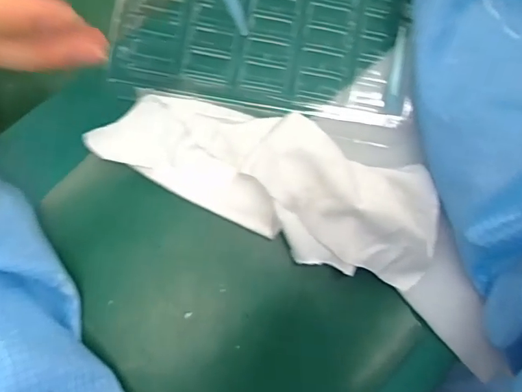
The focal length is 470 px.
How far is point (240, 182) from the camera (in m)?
0.305
